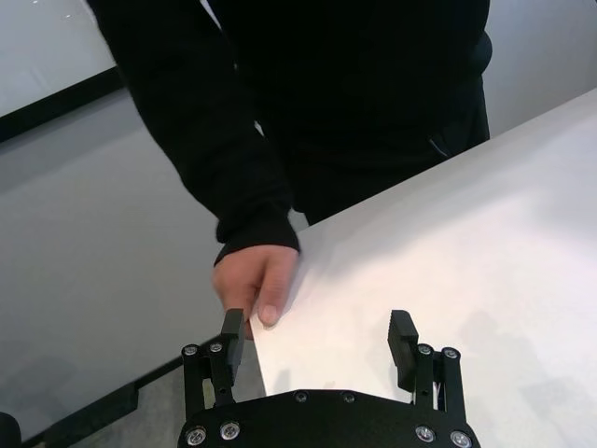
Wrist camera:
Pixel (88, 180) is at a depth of 1.14 m.
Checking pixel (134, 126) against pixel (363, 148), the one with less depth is pixel (363, 148).
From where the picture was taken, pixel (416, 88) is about 0.41 m away.
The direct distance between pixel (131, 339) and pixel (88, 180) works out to 0.65 m.
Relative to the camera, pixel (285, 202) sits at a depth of 0.36 m.
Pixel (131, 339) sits 1.42 m from the camera.
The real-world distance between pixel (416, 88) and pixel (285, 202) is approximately 0.21 m.
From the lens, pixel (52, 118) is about 1.03 m away.
